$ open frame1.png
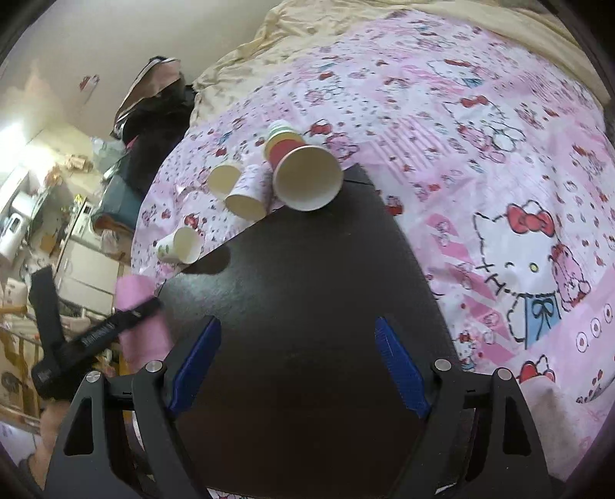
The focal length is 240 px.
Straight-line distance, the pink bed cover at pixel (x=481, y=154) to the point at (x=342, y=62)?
45.0 cm
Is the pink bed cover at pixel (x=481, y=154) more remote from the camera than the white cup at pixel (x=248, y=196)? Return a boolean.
false
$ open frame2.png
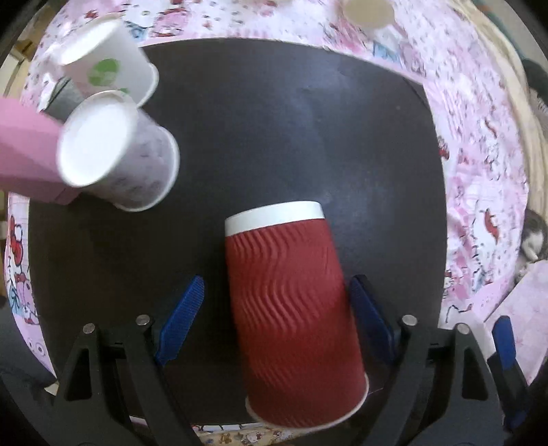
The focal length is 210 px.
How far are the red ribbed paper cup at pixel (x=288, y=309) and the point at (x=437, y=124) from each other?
28.9 cm
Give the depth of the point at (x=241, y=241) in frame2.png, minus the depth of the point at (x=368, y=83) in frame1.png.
-25.1 cm
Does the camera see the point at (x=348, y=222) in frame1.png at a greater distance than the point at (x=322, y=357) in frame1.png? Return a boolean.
true
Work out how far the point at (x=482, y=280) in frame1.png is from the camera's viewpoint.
16.1 cm
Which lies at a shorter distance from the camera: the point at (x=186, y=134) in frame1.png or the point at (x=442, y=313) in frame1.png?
the point at (x=442, y=313) in frame1.png
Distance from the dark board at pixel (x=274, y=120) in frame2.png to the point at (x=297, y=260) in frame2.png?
12.0 cm
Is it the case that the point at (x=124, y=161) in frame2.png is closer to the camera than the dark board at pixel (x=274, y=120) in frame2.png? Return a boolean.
true
